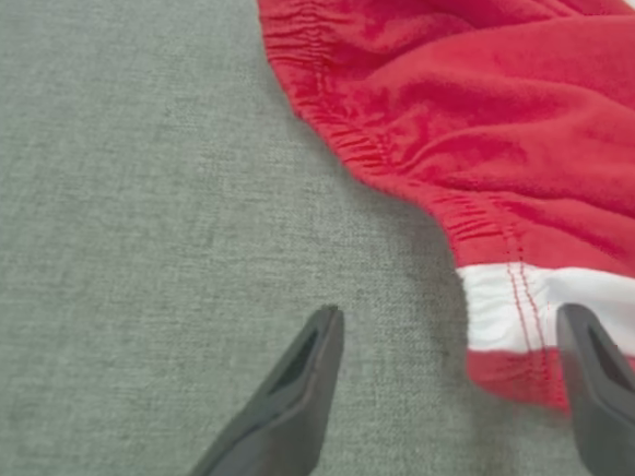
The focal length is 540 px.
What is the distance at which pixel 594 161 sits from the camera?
0.142 m

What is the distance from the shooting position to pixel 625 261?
0.126 meters

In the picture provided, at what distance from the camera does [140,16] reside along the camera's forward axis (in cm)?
22.9

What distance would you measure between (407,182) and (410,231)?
0.014 meters

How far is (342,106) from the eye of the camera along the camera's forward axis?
0.180 meters

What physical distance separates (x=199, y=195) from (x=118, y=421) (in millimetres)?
68

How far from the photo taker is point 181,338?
13.8 cm

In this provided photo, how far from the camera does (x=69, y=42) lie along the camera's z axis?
0.708 feet

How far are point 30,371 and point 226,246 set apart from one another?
54 millimetres

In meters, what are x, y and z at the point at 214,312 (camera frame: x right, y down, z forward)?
(-0.025, 0.019, 0.142)

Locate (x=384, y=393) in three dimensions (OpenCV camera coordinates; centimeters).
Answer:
(1.6, 3.8, 12.6)

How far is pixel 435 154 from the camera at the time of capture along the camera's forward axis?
0.535 feet

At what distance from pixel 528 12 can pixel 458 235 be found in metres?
0.096

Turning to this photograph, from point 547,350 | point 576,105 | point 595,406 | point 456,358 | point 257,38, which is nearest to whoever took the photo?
point 595,406

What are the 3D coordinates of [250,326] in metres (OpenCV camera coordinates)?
(-0.016, 0.023, 0.139)

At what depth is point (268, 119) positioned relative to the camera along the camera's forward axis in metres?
0.187

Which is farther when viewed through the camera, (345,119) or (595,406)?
(345,119)

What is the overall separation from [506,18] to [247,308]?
128 mm

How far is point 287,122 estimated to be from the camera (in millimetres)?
187

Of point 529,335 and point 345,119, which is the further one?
point 345,119

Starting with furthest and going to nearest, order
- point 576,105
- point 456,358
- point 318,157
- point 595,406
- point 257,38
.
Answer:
point 257,38 → point 318,157 → point 576,105 → point 456,358 → point 595,406

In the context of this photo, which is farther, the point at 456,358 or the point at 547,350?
the point at 456,358
